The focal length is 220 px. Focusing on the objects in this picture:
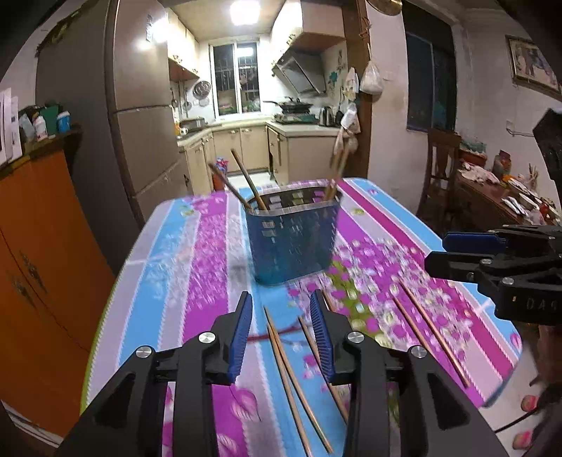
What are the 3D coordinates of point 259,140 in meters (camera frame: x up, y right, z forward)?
(1.420, -0.303, 2.861)

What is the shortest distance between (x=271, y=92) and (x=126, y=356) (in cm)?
365.9

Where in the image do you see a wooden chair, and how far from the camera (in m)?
[443, 165], 1.498 m

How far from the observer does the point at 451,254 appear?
0.114 metres

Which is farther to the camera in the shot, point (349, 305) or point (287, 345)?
point (349, 305)

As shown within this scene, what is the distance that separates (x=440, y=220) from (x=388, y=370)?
6.247 ft

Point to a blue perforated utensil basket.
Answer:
(293, 239)

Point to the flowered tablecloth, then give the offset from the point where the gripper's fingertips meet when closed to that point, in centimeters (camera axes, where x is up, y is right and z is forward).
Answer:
(207, 260), offset (-0.9, -14.8, 29.4)

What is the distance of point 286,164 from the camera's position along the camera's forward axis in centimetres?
176.1

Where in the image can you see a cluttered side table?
(506, 190)

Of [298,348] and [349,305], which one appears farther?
[349,305]

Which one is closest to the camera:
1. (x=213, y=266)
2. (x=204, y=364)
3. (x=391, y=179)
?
(x=204, y=364)

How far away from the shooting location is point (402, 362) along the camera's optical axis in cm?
6.2

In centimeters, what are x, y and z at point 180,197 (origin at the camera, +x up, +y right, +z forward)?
(25.2, -59.5, 117.6)

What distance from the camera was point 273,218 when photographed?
11.26 inches

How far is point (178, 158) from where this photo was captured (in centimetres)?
113.2

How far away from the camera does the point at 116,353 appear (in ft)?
0.781

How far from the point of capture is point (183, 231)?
516 mm

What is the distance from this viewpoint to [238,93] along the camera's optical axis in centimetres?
289.8

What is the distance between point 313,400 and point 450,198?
1.876m

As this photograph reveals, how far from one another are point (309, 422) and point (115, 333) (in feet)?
1.106
